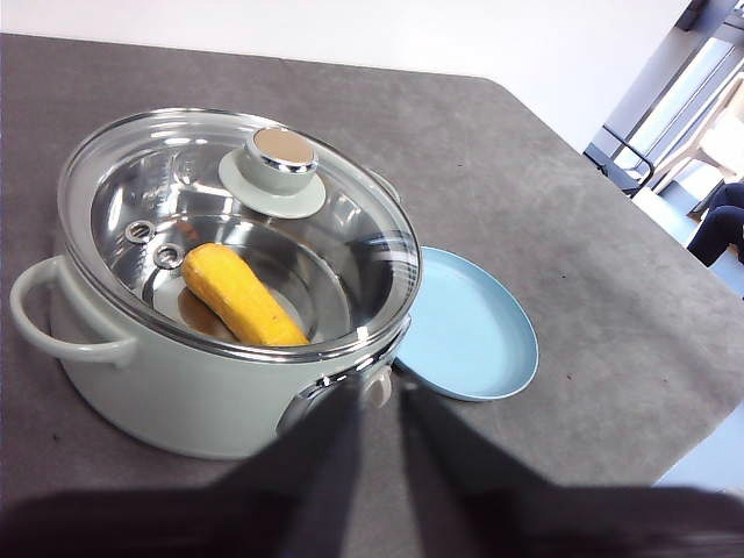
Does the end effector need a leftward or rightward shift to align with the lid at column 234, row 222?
left

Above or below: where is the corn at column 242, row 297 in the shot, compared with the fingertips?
above

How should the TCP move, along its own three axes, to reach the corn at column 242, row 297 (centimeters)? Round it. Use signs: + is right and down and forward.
(-10, 7, 23)

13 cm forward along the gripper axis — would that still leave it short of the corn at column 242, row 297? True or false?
true

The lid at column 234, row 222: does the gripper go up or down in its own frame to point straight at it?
down

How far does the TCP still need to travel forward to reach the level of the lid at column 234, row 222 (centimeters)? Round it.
29

